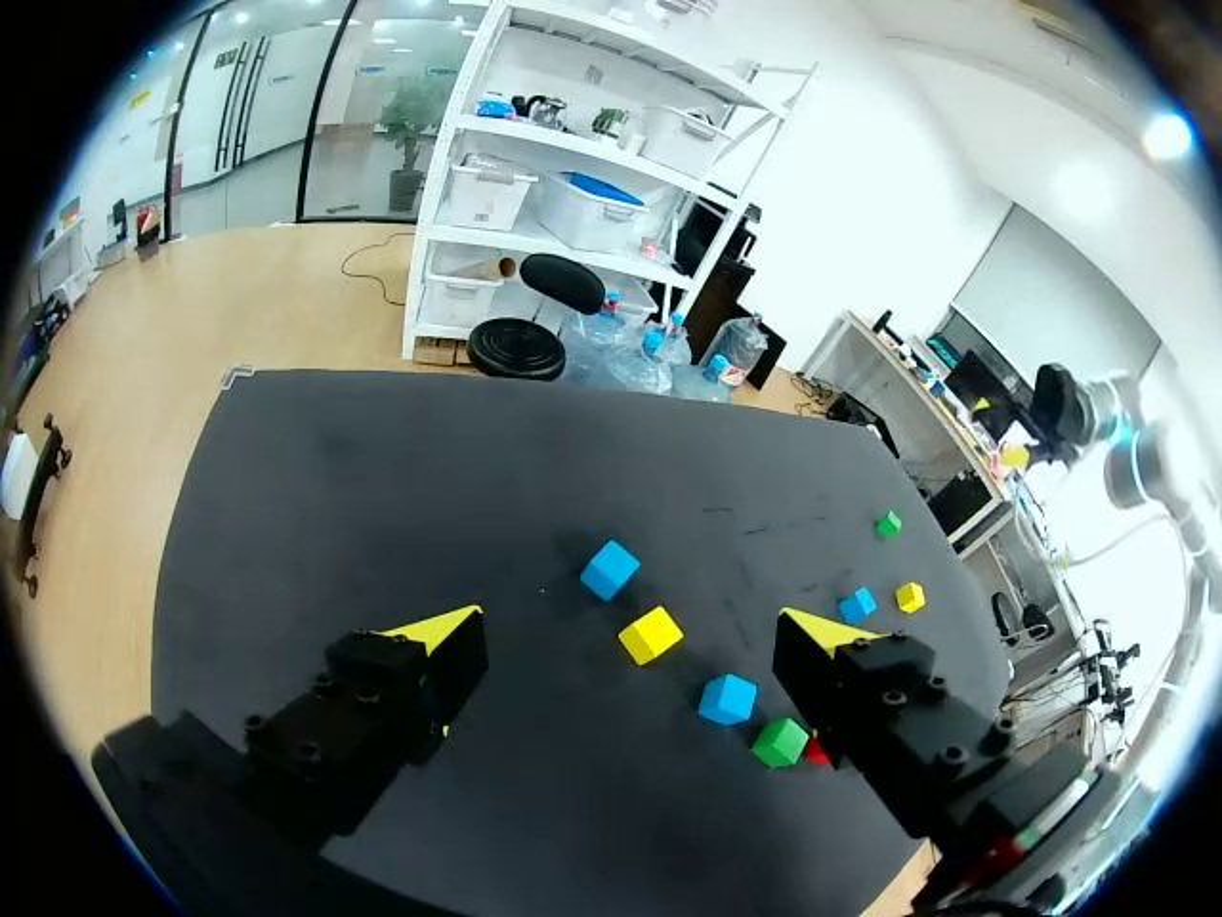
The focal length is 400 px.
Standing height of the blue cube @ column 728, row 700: 3.0 centimeters
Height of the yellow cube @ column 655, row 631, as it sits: 2.9 centimeters
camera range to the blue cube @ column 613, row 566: 29.2 centimeters
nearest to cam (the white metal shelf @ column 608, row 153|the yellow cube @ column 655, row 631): the yellow cube
